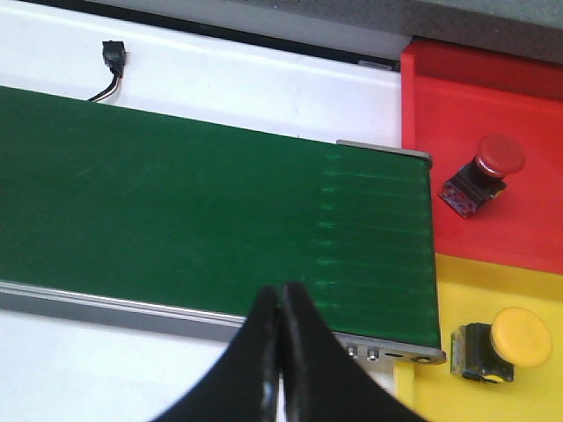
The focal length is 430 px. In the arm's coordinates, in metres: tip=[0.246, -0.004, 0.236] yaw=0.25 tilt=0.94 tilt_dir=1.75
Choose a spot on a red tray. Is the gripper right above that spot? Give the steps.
Red tray: at (464, 94)
Where the gripper would land: (266, 409)
Offset right in the image ≈ 0.223 m
Offset up in the image ≈ 0.326 m
Image right, in the arm's axes = (cos(yaw), sin(yaw)) = (cos(0.25), sin(0.25)) = (0.969, 0.247)
Image up, in the arm's axes = (-sin(yaw), cos(yaw)) = (-0.247, 0.969)
Move = offset right × image right + offset up × image up = 0.223 × (0.969, 0.247) + 0.326 × (-0.247, 0.969) = (0.136, 0.371) m
Target = tip + move = (0.246, -0.004) + (0.136, 0.371) = (0.382, 0.367) m
Length of the move = √(0.136² + 0.371²) = 0.395 m
Lined up (within 0.02 m)? 0.395 ≥ 0.02, so no
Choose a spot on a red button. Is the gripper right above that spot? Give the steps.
Red button: at (499, 157)
Where the gripper would land: (266, 409)
Offset right in the image ≈ 0.185 m
Offset up in the image ≈ 0.179 m
Image right, in the arm's axes = (cos(yaw), sin(yaw)) = (cos(0.25), sin(0.25)) = (0.969, 0.247)
Image up, in the arm's axes = (-sin(yaw), cos(yaw)) = (-0.247, 0.969)
Move = offset right × image right + offset up × image up = 0.185 × (0.969, 0.247) + 0.179 × (-0.247, 0.969) = (0.135, 0.219) m
Target = tip + move = (0.246, -0.004) + (0.135, 0.219) = (0.381, 0.215) m
Length of the move = √(0.135² + 0.219²) = 0.257 m
Lined up (within 0.02 m)? 0.257 ≥ 0.02, so no
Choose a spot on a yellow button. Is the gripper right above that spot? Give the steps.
Yellow button: at (521, 338)
Where the gripper would land: (266, 409)
Offset right in the image ≈ 0.160 m
Offset up in the image ≈ 0.039 m
Image right, in the arm's axes = (cos(yaw), sin(yaw)) = (cos(0.25), sin(0.25)) = (0.969, 0.247)
Image up, in the arm's axes = (-sin(yaw), cos(yaw)) = (-0.247, 0.969)
Move = offset right × image right + offset up × image up = 0.160 × (0.969, 0.247) + 0.039 × (-0.247, 0.969) = (0.145, 0.077) m
Target = tip + move = (0.246, -0.004) + (0.145, 0.077) = (0.391, 0.073) m
Length of the move = √(0.145² + 0.077²) = 0.164 m
Lined up (within 0.02 m)? 0.164 ≥ 0.02, so no
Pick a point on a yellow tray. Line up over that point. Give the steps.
Yellow tray: at (476, 289)
Where the gripper would land: (266, 409)
Offset right in the image ≈ 0.180 m
Offset up in the image ≈ 0.100 m
Image right, in the arm's axes = (cos(yaw), sin(yaw)) = (cos(0.25), sin(0.25)) = (0.969, 0.247)
Image up, in the arm's axes = (-sin(yaw), cos(yaw)) = (-0.247, 0.969)
Move = offset right × image right + offset up × image up = 0.180 × (0.969, 0.247) + 0.100 × (-0.247, 0.969) = (0.150, 0.141) m
Target = tip + move = (0.246, -0.004) + (0.150, 0.141) = (0.396, 0.137) m
Length of the move = √(0.150² + 0.141²) = 0.206 m
Lined up before the move (within 0.02 m)? 0.206 ≥ 0.02, so no
